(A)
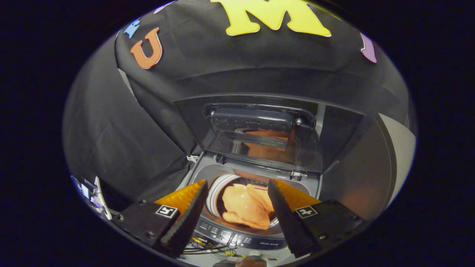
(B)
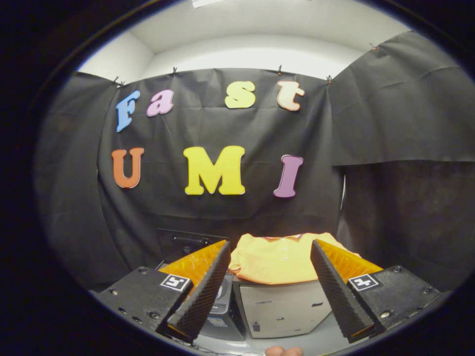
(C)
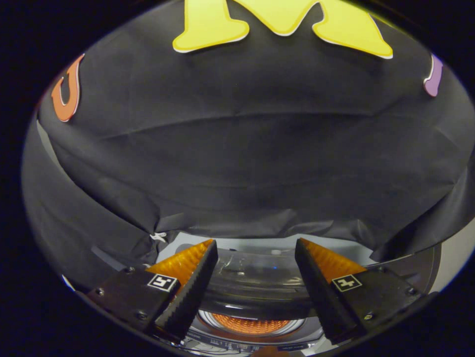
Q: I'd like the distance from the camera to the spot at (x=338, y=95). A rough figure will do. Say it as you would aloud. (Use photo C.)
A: twenty-two centimetres
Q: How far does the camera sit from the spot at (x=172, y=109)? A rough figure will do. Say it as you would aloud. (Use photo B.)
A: ninety-two centimetres
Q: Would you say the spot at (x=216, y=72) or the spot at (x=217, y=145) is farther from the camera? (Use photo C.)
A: the spot at (x=217, y=145)
